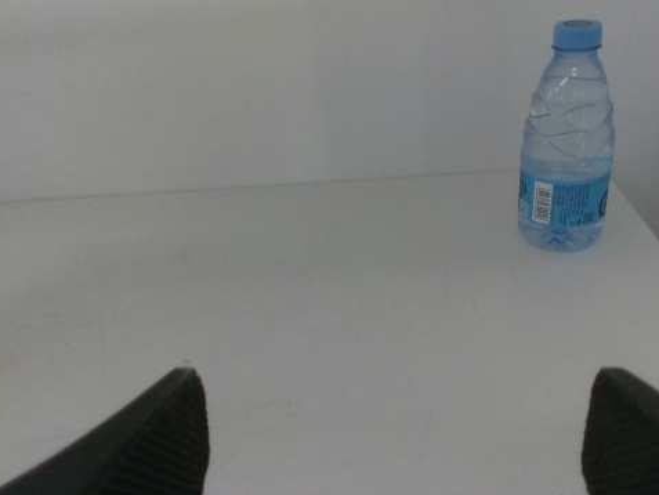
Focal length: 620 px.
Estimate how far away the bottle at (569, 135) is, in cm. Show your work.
True span ≈ 6.2 cm
Edges: (525, 130), (614, 140)
Span in the image = sqrt((614 - 525)^2 + (140 - 130)^2) = 90 px
Distance = focal length * true span / span in the image = 620 * 6.2 / 90 = 42.7 cm
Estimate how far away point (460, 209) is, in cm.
56.6
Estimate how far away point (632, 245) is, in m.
0.493
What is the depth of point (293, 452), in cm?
33.3
